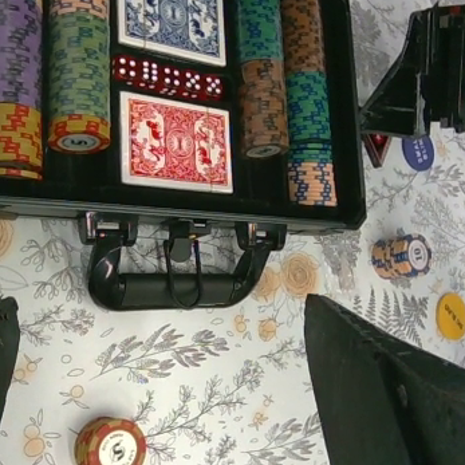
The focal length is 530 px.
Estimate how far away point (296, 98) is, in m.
0.421
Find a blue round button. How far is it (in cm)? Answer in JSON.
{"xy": [418, 152], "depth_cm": 54.6}
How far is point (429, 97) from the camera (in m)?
0.428
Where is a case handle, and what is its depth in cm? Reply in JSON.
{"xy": [118, 292], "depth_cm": 34.6}
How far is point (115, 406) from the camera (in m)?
0.357
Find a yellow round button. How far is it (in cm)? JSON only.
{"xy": [450, 314], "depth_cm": 54.1}
